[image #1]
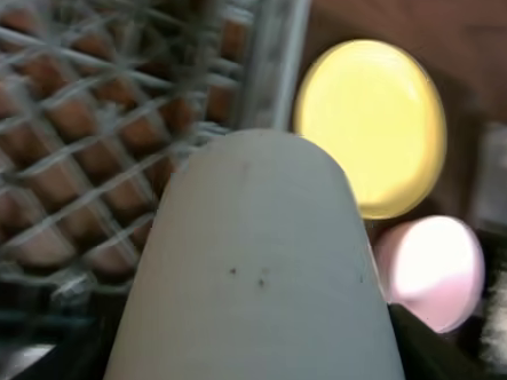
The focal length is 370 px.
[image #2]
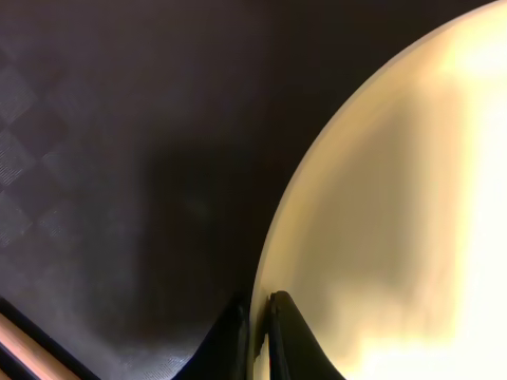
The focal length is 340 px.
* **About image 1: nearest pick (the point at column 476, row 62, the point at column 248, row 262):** The point at column 248, row 262
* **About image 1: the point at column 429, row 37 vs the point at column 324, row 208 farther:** The point at column 429, row 37
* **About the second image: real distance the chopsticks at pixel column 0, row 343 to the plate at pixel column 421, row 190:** 12.7 cm
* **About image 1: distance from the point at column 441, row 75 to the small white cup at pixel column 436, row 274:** 23.9 cm
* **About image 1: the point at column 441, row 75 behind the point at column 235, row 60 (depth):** 11.4 cm
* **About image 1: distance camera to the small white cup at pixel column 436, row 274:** 43.4 cm
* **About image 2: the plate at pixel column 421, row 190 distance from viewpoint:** 9.9 cm
